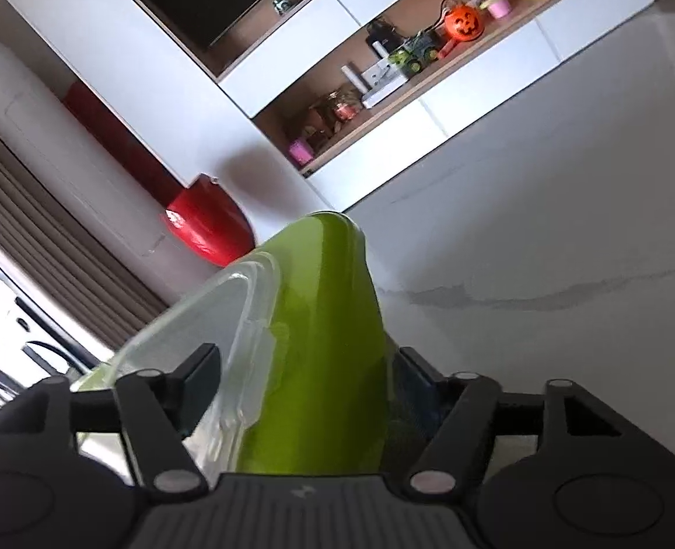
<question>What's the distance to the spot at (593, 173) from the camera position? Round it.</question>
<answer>Approximately 1 foot.</answer>
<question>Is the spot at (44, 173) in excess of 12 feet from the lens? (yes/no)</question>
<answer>No.</answer>
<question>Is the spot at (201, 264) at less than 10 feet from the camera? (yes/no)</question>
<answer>Yes.</answer>
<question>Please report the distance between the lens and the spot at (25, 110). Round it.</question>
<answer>Approximately 5 feet.</answer>
